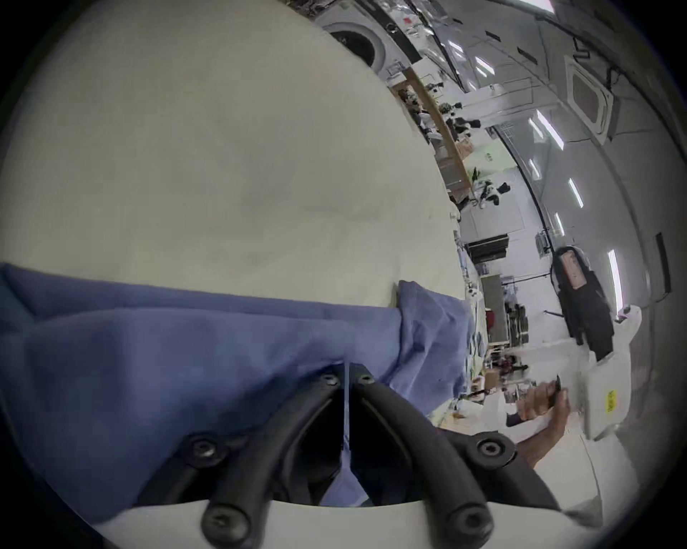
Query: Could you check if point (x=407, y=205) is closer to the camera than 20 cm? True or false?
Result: False.
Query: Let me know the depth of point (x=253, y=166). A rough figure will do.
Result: It's about 11 cm away.
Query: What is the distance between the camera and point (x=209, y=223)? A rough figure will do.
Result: It's 8 cm away.
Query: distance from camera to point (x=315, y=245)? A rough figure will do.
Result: 14 cm.
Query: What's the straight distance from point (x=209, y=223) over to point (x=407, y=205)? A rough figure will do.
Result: Approximately 30 cm.
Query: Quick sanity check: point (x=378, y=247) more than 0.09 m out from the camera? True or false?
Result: True.
